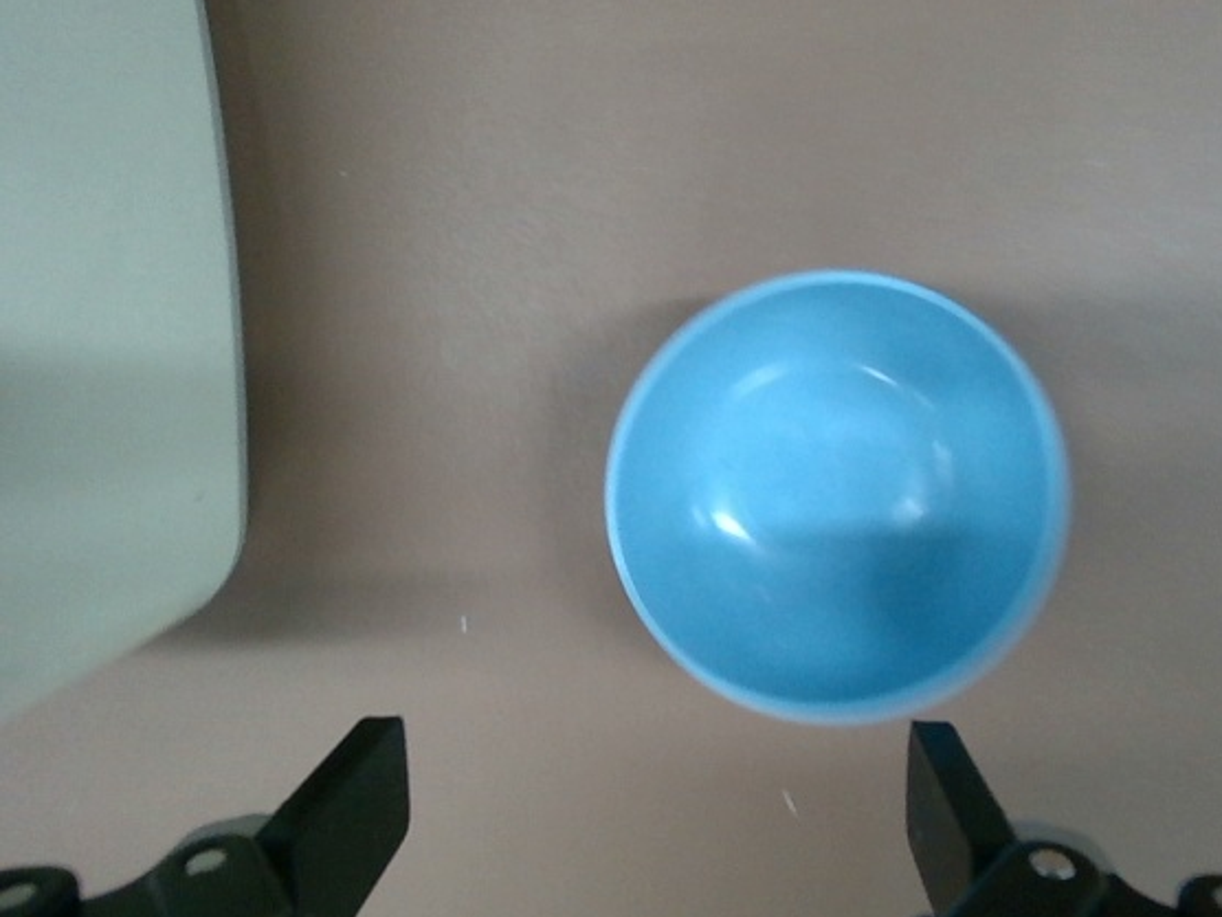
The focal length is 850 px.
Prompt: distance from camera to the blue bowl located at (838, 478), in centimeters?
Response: around 28.6 cm

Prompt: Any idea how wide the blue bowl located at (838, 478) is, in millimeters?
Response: around 139 mm

